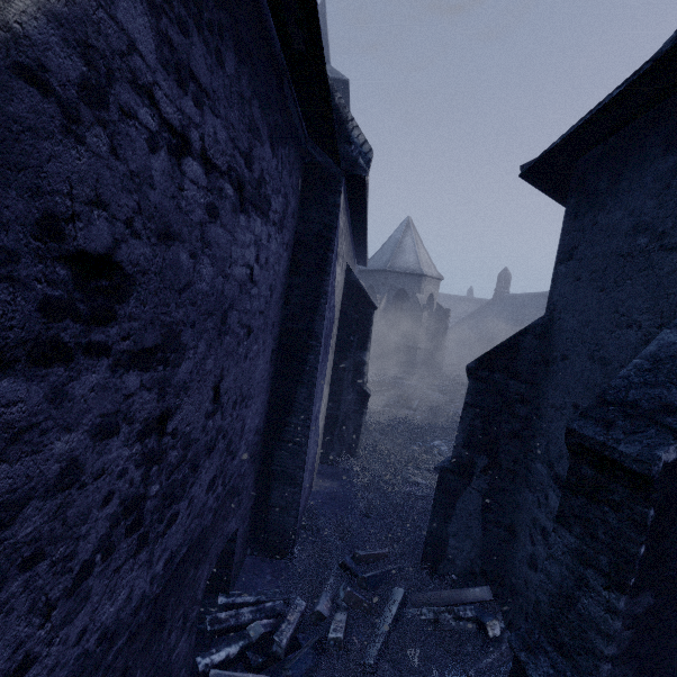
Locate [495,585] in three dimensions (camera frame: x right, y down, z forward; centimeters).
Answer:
(254, 400, 576)

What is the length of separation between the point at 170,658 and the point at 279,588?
2693 mm

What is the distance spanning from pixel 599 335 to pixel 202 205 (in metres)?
4.47

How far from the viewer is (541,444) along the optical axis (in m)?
5.13

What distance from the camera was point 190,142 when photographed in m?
2.30

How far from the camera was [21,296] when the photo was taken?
132cm

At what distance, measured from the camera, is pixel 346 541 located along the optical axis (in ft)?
22.7

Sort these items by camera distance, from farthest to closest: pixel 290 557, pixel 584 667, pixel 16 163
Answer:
pixel 290 557 > pixel 584 667 > pixel 16 163

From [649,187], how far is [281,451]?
6.22 m

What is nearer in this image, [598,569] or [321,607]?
[598,569]

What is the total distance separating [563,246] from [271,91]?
4.50 m

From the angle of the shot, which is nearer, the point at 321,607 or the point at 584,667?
the point at 584,667

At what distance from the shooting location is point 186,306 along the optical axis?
101 inches

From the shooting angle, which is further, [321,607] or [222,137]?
[321,607]

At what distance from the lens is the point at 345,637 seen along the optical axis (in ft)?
16.0

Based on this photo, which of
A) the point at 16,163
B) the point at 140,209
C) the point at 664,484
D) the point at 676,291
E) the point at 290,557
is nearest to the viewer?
the point at 16,163

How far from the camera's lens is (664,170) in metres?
3.60

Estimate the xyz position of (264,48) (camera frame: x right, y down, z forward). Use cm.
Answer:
(-68, -268, 336)

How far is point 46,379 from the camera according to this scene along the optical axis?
1.48 metres

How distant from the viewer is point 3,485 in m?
1.35

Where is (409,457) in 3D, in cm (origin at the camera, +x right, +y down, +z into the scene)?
(220, 365, 1101)

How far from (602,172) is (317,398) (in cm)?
559

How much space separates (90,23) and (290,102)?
3.50m
